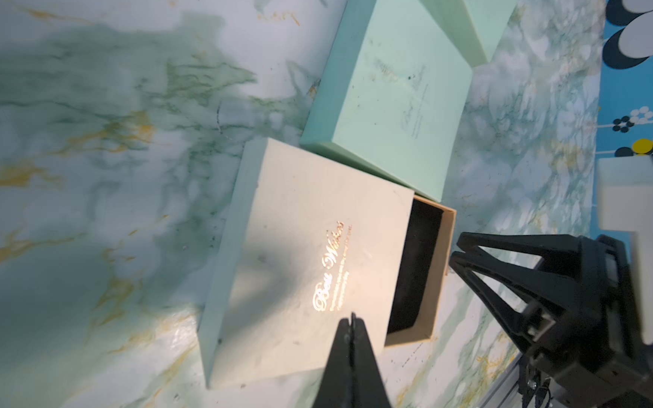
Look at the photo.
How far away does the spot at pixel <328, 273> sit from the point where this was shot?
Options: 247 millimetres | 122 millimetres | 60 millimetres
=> 122 millimetres
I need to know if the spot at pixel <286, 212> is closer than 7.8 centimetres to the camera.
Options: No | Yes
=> No
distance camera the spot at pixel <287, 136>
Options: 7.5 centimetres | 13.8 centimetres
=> 13.8 centimetres
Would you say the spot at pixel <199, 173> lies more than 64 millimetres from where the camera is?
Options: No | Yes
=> Yes
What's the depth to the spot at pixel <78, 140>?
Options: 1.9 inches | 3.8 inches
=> 3.8 inches
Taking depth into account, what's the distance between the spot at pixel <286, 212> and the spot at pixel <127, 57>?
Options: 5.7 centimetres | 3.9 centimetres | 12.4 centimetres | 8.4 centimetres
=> 8.4 centimetres
